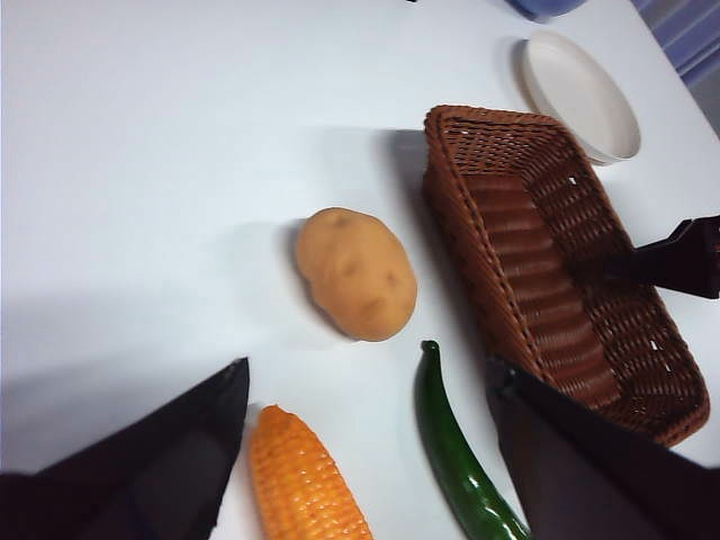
- corn position in the image: 304,479
- lens-to-cucumber distance: 32 centimetres
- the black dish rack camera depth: no black dish rack in this image
- the point at 298,125/the point at 167,349 farther from lens: the point at 298,125
- foreground pick, the point at 89,295 vs the point at 614,149: the point at 89,295
